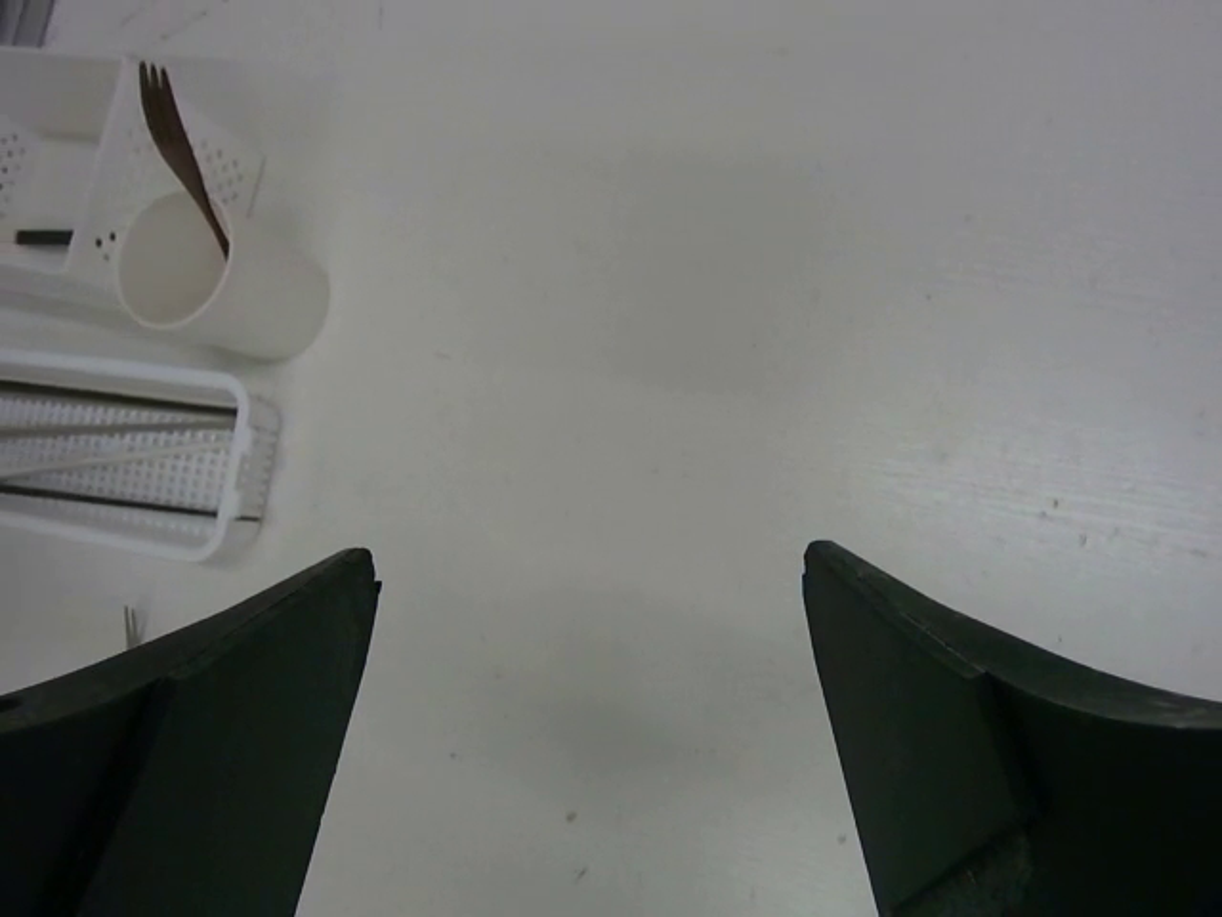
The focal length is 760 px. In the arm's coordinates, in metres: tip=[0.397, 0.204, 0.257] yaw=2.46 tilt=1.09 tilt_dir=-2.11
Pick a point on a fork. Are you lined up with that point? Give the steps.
Fork: at (163, 119)
Going straight down, the gripper lands at: (736, 590)
Offset right in the picture ~ -0.240 m
Offset up in the picture ~ 0.218 m
Picture right, in the arm's axes = (cos(yaw), sin(yaw)) = (cos(2.46), sin(2.46)) = (-0.777, 0.630)
Picture up, in the arm's axes = (-sin(yaw), cos(yaw)) = (-0.630, -0.777)
Move = offset right * picture right + offset up * picture up = -0.240 * (-0.777, 0.630) + 0.218 * (-0.630, -0.777) = (0.049, -0.321) m
New position = tip + move = (0.397, 0.204) + (0.049, -0.321) = (0.446, -0.117) m
Distance to move = sqrt(0.049**2 + (-0.321)**2) = 0.325 m
Lined up (within 0.02 m)? 0.325 >= 0.02, so no
